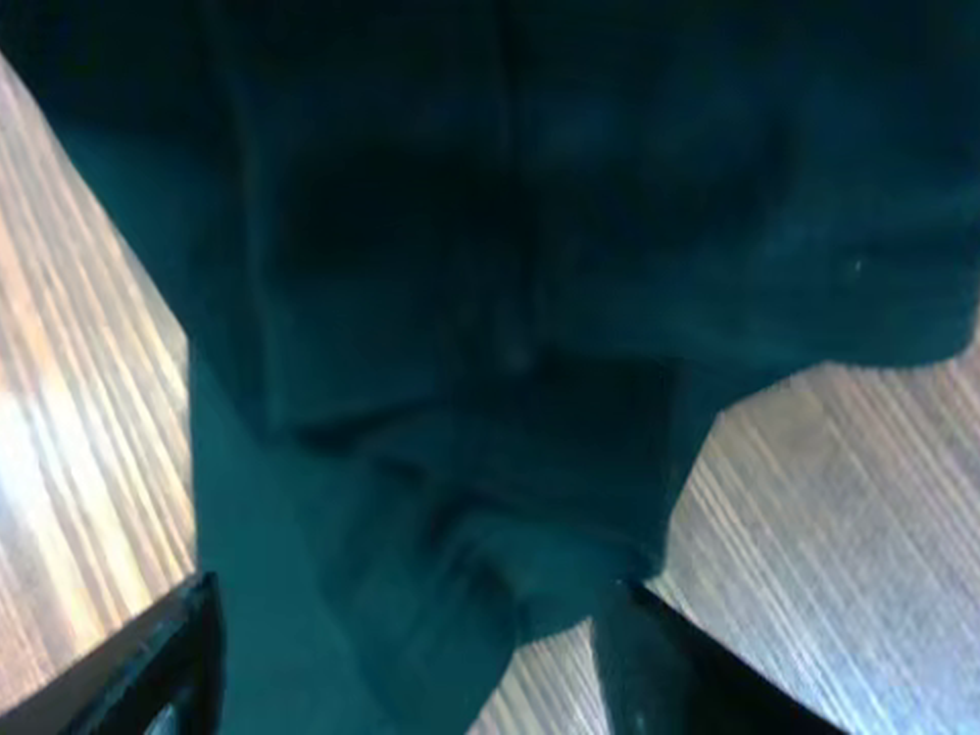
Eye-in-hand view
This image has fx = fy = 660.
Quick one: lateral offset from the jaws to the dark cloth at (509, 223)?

right by 0.8 inches

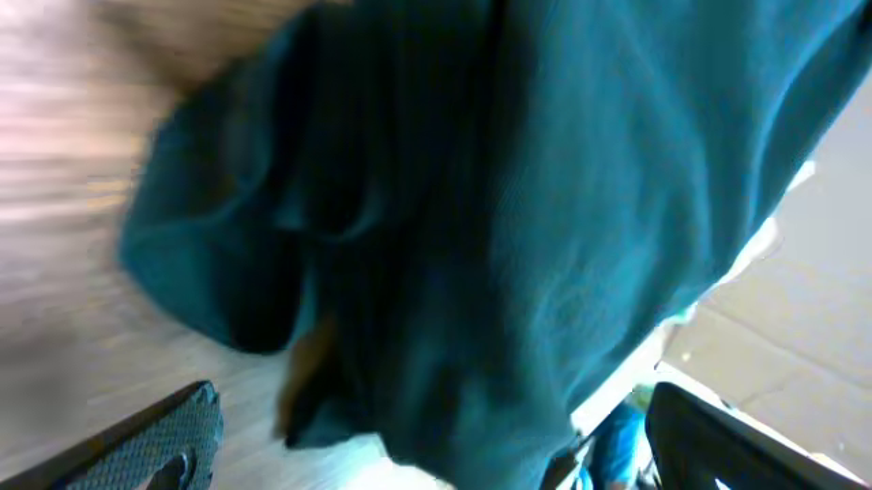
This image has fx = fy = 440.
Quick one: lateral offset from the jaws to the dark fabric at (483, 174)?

right by 0.4 inches

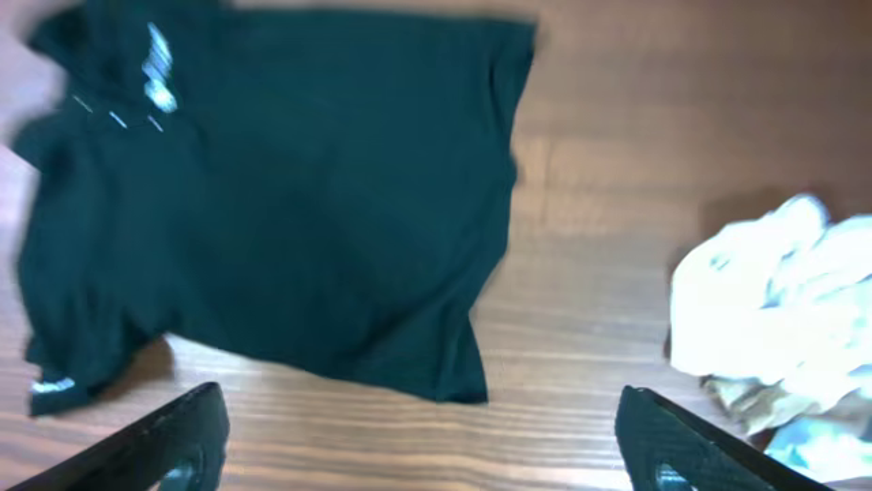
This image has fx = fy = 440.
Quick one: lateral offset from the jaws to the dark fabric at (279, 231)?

left by 6.4 inches

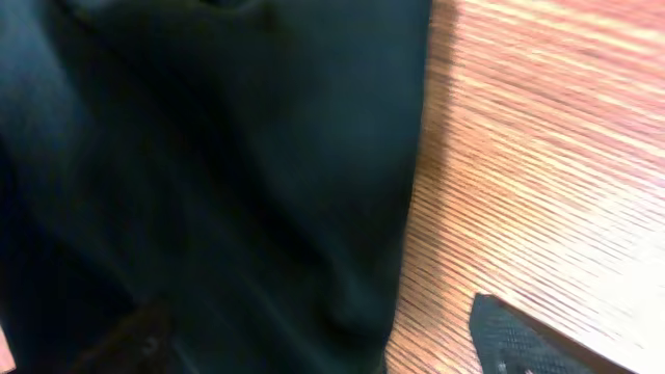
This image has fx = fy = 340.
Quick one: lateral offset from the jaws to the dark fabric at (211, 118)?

left by 2.2 inches

